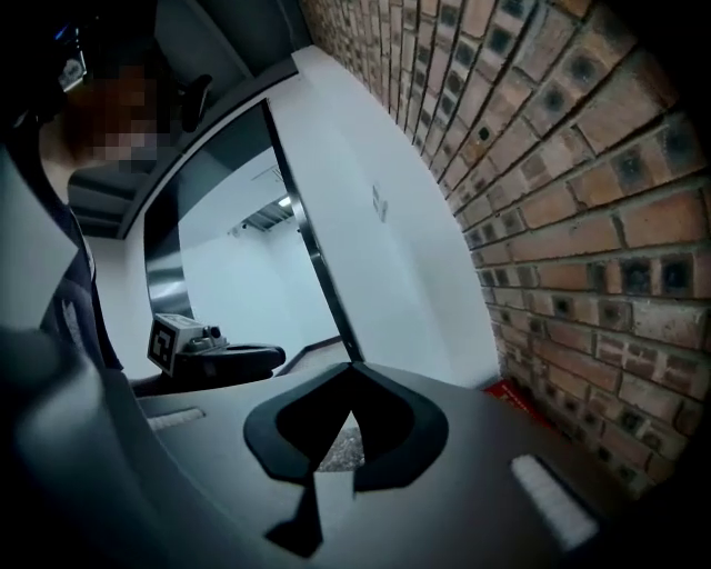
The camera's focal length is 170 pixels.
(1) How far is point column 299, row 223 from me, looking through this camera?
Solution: 738 mm
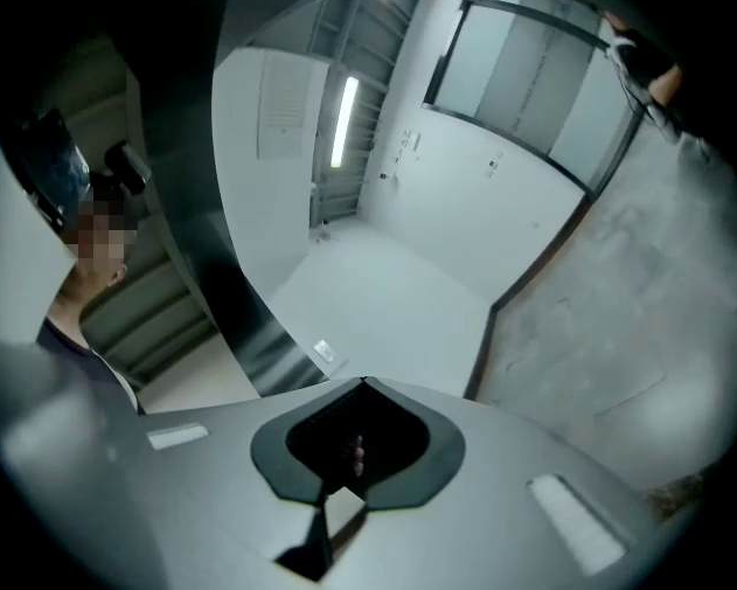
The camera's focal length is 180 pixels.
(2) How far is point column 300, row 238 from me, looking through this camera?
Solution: 2094 mm
